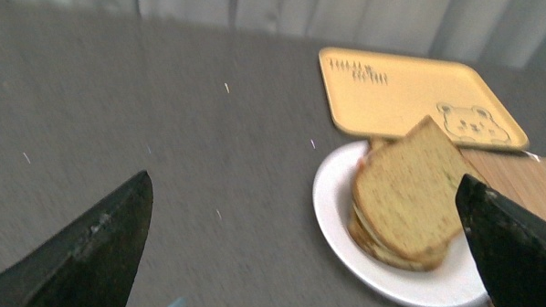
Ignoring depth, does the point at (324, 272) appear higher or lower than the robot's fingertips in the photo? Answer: lower
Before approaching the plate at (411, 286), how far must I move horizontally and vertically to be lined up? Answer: right 0.124 m, down 0.230 m
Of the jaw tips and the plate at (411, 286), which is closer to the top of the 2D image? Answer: the jaw tips
